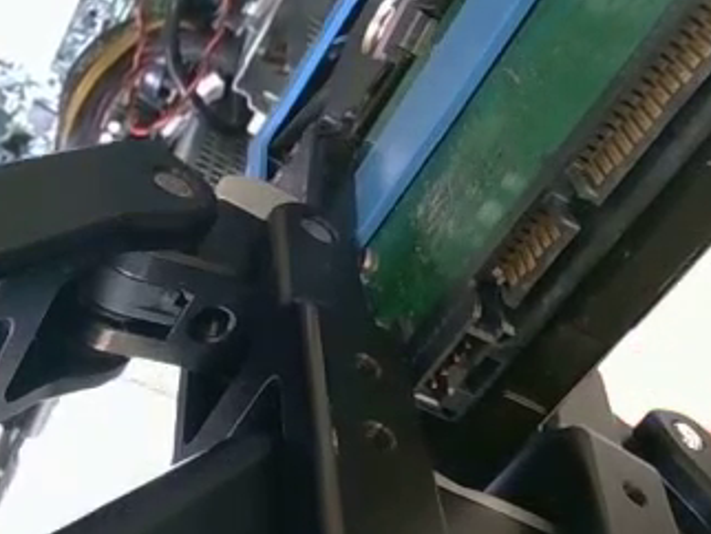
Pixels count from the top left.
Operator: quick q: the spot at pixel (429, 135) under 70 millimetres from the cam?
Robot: No.
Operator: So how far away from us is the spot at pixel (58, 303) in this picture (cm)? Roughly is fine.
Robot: Around 10 centimetres.
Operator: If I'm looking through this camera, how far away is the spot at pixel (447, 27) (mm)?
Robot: Around 141 millimetres.
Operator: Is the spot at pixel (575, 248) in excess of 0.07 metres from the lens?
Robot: Yes.
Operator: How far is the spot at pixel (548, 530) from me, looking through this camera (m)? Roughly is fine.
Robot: Around 0.10 metres.
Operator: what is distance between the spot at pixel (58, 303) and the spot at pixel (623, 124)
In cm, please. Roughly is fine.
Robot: Around 7 centimetres.
